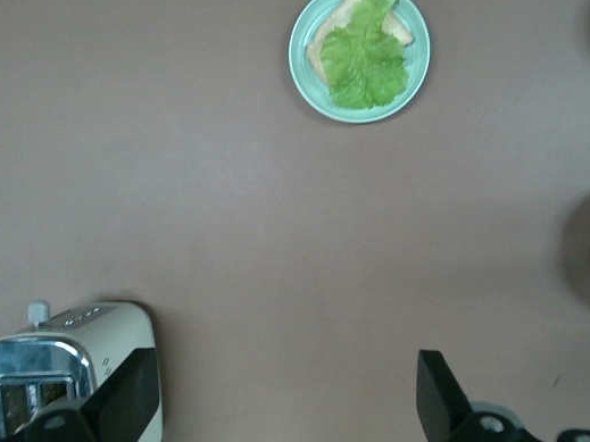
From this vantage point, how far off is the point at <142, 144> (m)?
0.689m
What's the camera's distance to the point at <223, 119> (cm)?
66.9cm
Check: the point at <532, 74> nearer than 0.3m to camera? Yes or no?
no
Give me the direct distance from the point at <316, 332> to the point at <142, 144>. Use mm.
394mm
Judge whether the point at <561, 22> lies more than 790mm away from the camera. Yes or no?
no
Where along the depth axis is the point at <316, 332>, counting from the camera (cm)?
67.4cm
